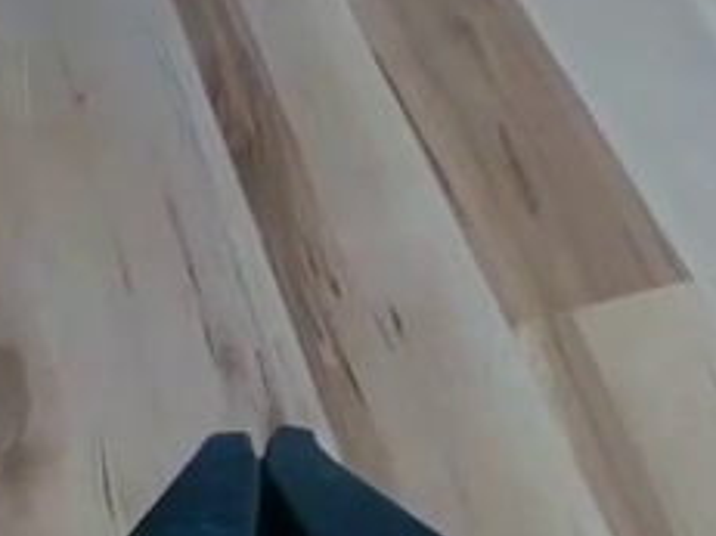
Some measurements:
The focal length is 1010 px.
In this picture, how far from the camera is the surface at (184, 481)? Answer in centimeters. Around 8.6 cm.
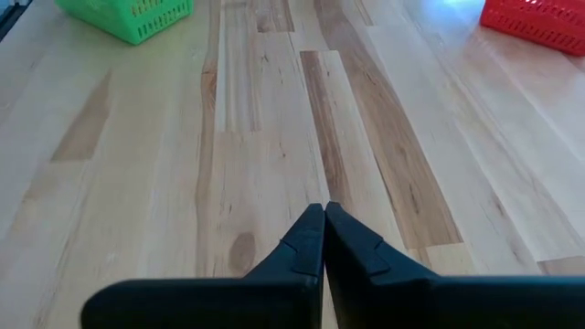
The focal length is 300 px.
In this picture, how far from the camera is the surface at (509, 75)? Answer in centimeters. Around 32.0 cm.
